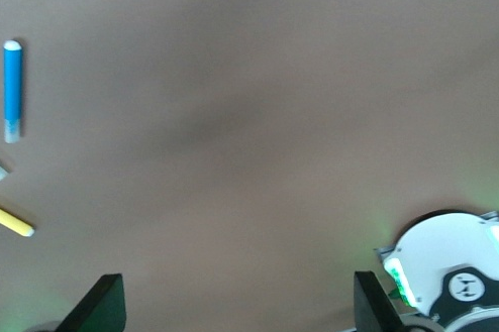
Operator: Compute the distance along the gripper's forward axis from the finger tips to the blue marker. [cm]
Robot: 28.5 centimeters
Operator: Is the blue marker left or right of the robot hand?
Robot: left
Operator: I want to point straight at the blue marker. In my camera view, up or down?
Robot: up
